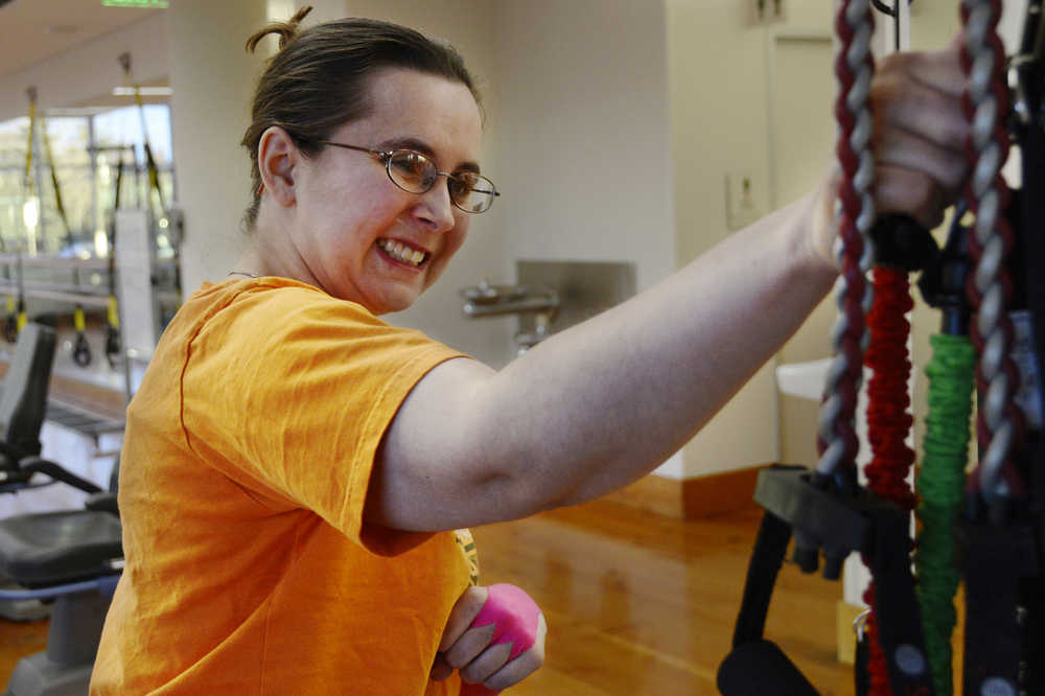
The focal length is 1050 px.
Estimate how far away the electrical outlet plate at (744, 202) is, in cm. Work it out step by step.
Endpoints: (735, 173), (741, 228)
Physical span ≈ 23.2 cm
Span in the image = √((741 - 735)² + (228 - 173)²) = 55 px
Depth = focal length × physical span / span in the image = 1050 × 23.2 / 55 = 442.9 cm
